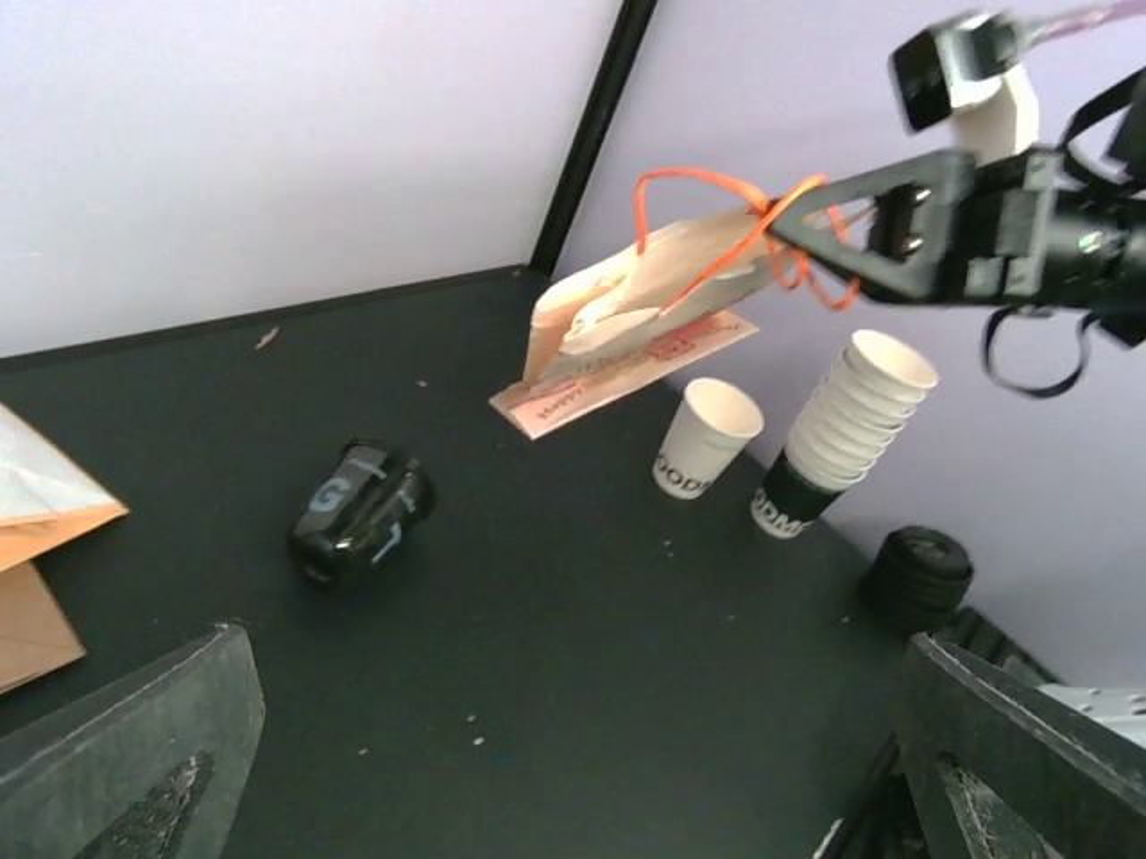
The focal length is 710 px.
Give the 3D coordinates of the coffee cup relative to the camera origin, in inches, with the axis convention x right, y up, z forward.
(5.0, -0.2, 27.8)

